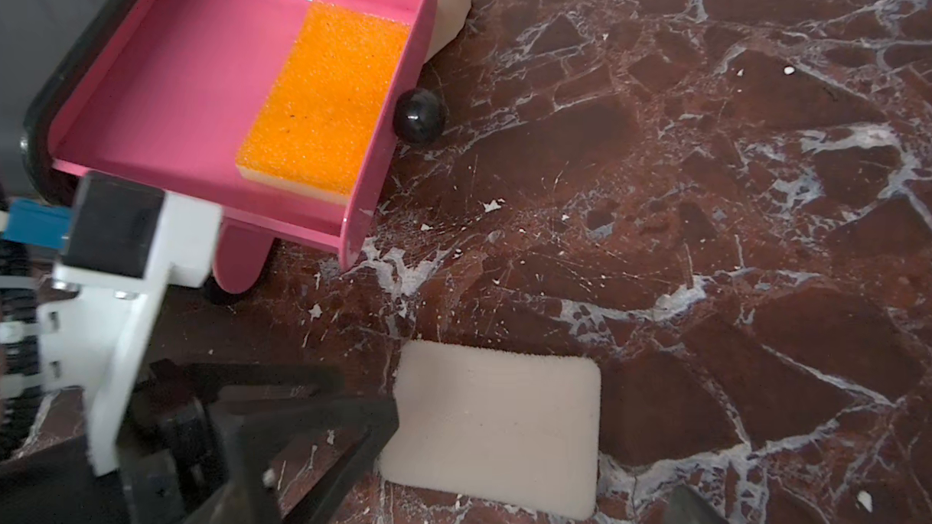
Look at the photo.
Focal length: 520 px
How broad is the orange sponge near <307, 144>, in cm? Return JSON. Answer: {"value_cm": 6.4}
